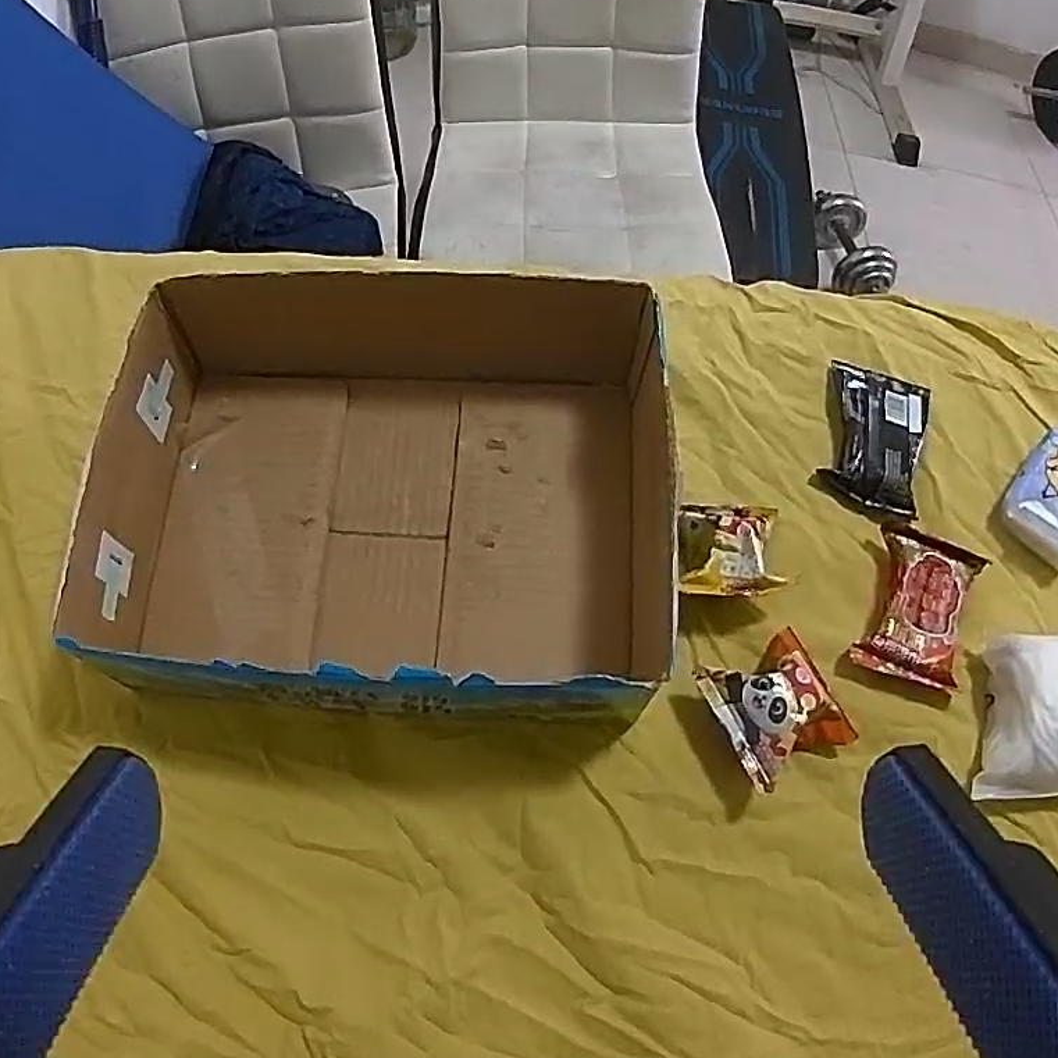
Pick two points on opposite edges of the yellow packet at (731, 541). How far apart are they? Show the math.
Physical span ≈ 5.6 cm
Opposite edges: (731, 506), (731, 597)
Span in pixels = 597 - 506 = 91 px
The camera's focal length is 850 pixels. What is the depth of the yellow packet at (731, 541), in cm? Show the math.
Distance from the camera = focal length * physical span / span in pixels = 850 * 5.6 / 91 = 52.3 cm
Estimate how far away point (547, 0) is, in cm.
106.4
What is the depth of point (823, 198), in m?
1.623
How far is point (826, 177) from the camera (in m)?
1.792
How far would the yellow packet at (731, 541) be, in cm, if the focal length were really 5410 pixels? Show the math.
Distance from the camera = focal length * physical span / span in pixels = 5410 * 5.6 / 91 = 332.9 cm
